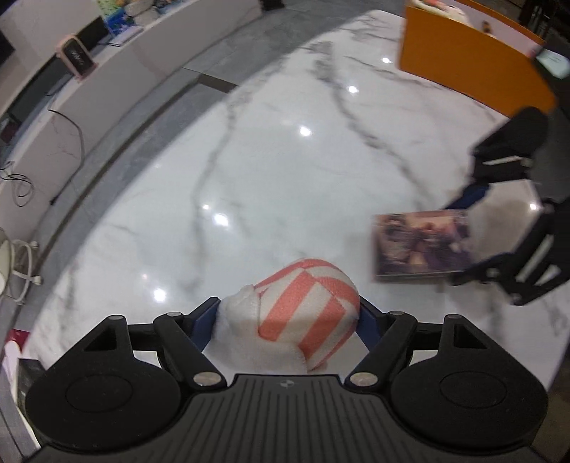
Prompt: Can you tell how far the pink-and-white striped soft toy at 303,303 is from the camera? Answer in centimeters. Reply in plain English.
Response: It's about 11.3 centimeters away.

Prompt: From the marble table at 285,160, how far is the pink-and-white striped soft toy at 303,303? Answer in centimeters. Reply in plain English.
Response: Approximately 21.4 centimeters.

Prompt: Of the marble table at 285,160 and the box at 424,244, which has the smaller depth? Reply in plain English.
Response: The box is nearer the lens.

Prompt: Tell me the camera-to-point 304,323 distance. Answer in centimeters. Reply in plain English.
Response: 11.1 centimeters, roughly.

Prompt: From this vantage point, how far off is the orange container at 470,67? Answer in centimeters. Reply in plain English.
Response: Close to 25.5 centimeters.

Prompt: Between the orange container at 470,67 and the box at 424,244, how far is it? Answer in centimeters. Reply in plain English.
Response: Just about 29.5 centimeters.

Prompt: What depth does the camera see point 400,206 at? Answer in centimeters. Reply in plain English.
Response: Somewhere near 25.5 centimeters.

